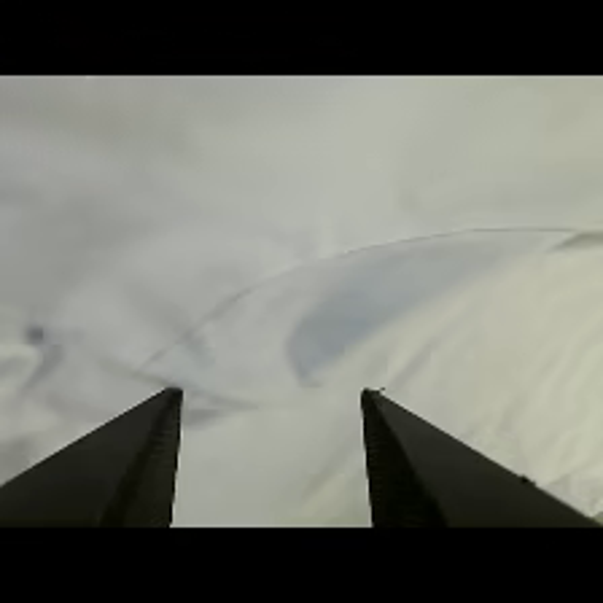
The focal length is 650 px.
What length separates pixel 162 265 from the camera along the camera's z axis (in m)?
0.196

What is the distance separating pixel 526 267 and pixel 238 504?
157 millimetres

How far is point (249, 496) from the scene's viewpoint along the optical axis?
274 mm

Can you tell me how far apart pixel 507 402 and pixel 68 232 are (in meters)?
0.229

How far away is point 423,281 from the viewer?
24.8cm

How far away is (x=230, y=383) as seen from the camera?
9.22 inches

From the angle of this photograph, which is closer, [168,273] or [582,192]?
[168,273]

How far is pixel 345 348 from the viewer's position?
0.250 m

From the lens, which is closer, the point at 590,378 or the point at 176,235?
the point at 176,235

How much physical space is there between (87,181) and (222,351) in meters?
0.076

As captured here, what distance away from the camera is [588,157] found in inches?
9.81

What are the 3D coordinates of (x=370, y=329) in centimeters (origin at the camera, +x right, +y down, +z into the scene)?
(3.4, 0.7, 25.0)

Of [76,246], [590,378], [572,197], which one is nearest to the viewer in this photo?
[76,246]

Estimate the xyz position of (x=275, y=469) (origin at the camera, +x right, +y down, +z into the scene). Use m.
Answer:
(-0.002, 0.066, 0.272)

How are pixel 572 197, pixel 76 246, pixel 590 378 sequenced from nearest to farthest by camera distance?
1. pixel 76 246
2. pixel 572 197
3. pixel 590 378

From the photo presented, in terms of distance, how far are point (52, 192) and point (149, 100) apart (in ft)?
0.118

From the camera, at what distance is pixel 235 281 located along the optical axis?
0.211m

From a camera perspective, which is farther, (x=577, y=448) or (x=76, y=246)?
(x=577, y=448)

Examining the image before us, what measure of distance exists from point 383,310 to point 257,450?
0.076 metres

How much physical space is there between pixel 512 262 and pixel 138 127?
0.543 ft

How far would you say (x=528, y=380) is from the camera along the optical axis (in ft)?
1.037

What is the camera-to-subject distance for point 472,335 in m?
0.279

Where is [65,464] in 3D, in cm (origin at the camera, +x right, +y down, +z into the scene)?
(-2.5, 1.8, 7.5)
